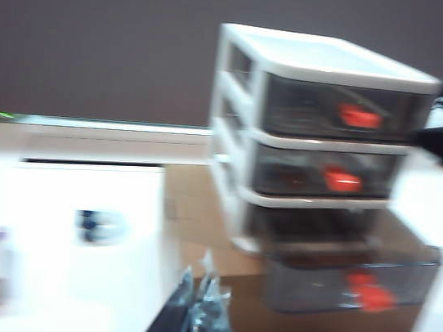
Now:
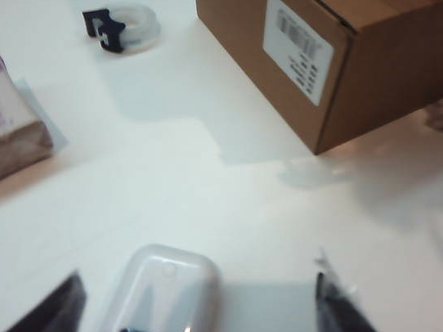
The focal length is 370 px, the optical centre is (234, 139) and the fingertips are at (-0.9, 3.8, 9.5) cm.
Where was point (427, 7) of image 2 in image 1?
[241, 276]
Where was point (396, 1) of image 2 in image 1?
[225, 265]
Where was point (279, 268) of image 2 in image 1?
out of view
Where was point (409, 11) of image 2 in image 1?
[226, 275]
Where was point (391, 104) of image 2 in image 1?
out of view
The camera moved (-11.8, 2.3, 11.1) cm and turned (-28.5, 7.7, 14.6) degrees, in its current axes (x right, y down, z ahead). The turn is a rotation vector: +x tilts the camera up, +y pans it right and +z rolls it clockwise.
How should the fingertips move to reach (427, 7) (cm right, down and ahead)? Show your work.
Same point in image 1: (241, 276)
Lens distortion: small
Without the rotation = (241, 276) rotated by (28.5, -7.7, -14.6) degrees = (201, 88)
Disparity in x = 201 - 427 = -226 px
Pixels from centre = 201 - 234 = -33 px
Depth = (focal length * move right - pixels from centre * move ahead) / disparity = (370 * (-11.8) - (-33) * 11.1) / (-226) = (-4366 - (-366.3)) / (-226) = -3999.7 / (-226) = 17.7 cm
Right of the camera = (x - centre x) * depth / focal length = (427 - 234) * 17.7 / 370 = 9.2 cm
Down from the camera = (y - centre y) * depth / focal length = (7 - 139) * 17.7 / 370 = -6.3 cm
Offset = (right, down, depth) - fingertips = (9.2, -6.3, 17.7) - (-0.9, 3.8, 9.5) = (10.1, -10.1, 8.2) cm
Between the fingers? no
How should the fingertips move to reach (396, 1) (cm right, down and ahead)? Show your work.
Same point in image 1: (225, 265)
Lens distortion: small
Without the rotation = (225, 265) rotated by (28.5, -7.7, -14.6) degrees = (184, 82)
Disparity in x = 184 - 396 = -212 px
Pixels from centre = 184 - 234 = -50 px
Depth = (focal length * move right - pixels from centre * move ahead) / disparity = (370 * (-11.8) - (-50) * 11.1) / (-212) = (-4366 - (-555)) / (-212) = -3811 / (-212) = 18.0 cm
Right of the camera = (x - centre x) * depth / focal length = (396 - 234) * 18.0 / 370 = 7.9 cm
Down from the camera = (y - centre y) * depth / focal length = (1 - 139) * 18.0 / 370 = -6.7 cm
Offset = (right, down, depth) - fingertips = (7.9, -6.7, 18.0) - (-0.9, 3.8, 9.5) = (8.8, -10.5, 8.5) cm
Between the fingers? no
